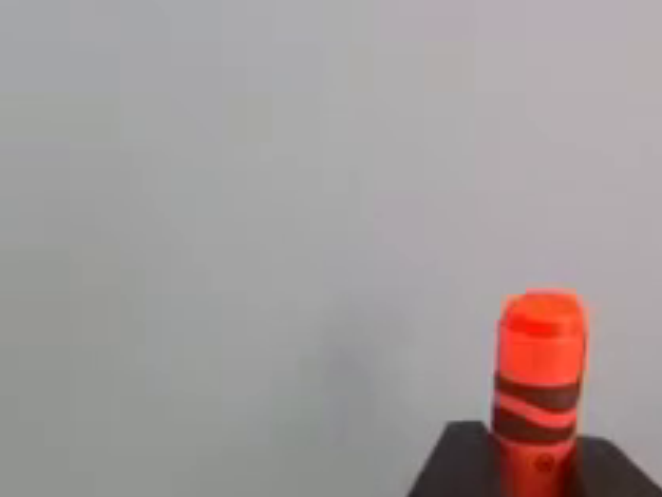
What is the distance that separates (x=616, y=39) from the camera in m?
0.15

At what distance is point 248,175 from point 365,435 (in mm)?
40

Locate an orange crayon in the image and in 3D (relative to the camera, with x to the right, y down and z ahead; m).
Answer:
(536, 371), at (0.020, 0.012, 0.097)

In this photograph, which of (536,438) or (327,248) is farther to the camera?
(327,248)

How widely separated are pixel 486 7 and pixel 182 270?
5.7cm

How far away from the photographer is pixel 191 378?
14.6 cm

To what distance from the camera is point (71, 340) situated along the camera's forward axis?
145 millimetres

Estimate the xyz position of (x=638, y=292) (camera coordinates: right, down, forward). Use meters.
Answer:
(0.046, 0.007, 0.149)

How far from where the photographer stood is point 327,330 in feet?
0.48

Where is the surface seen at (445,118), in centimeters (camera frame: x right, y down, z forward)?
(1.7, -1.8, 14.8)

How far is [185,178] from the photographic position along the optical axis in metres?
0.15

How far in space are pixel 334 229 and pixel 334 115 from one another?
0.63 inches

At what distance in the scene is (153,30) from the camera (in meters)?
0.15

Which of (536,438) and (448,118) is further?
(448,118)

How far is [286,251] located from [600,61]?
0.175 ft

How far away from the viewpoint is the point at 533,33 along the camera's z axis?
148mm

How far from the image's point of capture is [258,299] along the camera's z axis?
0.15 m

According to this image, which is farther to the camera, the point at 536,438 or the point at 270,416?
the point at 270,416
